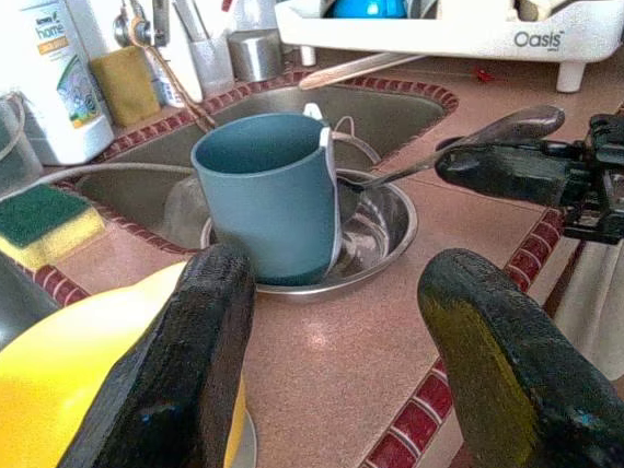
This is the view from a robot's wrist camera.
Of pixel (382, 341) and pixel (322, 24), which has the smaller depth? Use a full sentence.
Comparing pixel (382, 341) with pixel (322, 24), the nearer to the camera is pixel (382, 341).
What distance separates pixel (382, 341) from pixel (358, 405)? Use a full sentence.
The actual distance between pixel (382, 341) and pixel (358, 405) is close to 4.1 centimetres.
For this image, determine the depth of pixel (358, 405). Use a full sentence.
Pixel (358, 405) has a depth from the camera of 21.1 centimetres.
